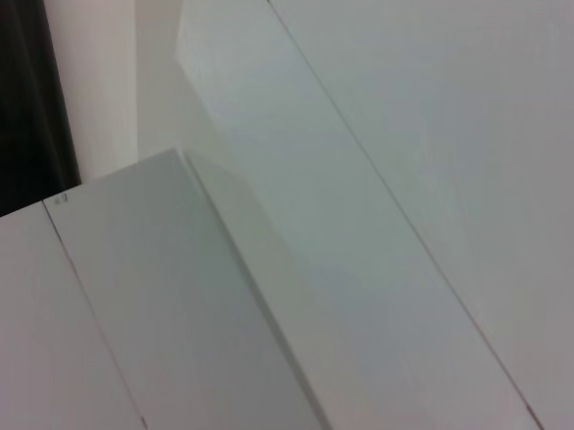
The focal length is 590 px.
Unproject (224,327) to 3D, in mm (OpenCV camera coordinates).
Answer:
(-152, 273, 1447)

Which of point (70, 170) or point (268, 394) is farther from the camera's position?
point (70, 170)

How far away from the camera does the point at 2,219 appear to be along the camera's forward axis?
1.50m

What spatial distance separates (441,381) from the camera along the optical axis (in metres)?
0.81

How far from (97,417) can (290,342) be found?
0.47 m

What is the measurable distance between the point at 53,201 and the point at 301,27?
1021 millimetres

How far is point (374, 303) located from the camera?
0.88m

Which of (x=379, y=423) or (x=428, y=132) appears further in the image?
(x=379, y=423)

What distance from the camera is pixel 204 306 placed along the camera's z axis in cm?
146.1

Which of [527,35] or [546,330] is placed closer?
[527,35]

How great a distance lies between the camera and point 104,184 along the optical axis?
154.8 centimetres

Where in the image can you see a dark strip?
(20, 83)

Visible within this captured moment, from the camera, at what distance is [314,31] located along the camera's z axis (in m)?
0.71

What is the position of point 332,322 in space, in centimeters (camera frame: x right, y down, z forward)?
(8.1, 19.2, 105.8)

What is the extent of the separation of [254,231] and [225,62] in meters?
0.38

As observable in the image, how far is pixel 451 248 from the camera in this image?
0.66 m

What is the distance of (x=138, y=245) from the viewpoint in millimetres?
1501

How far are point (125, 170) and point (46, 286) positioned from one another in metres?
0.35
